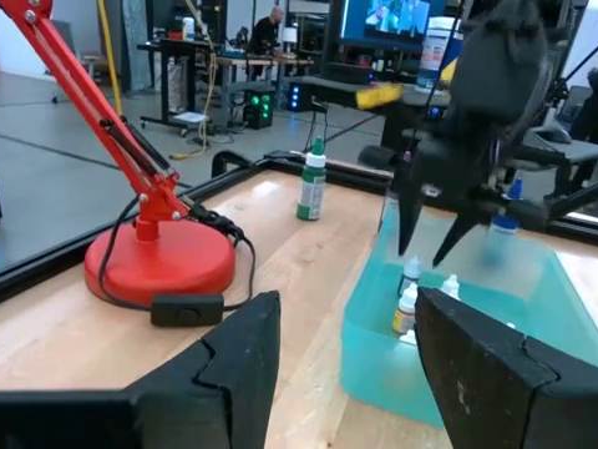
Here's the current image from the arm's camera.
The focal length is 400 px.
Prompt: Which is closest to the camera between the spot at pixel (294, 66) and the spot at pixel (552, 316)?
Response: I'd say the spot at pixel (552, 316).

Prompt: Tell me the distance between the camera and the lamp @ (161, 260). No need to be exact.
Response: Around 0.4 m.

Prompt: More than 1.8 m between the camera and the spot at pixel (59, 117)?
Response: yes

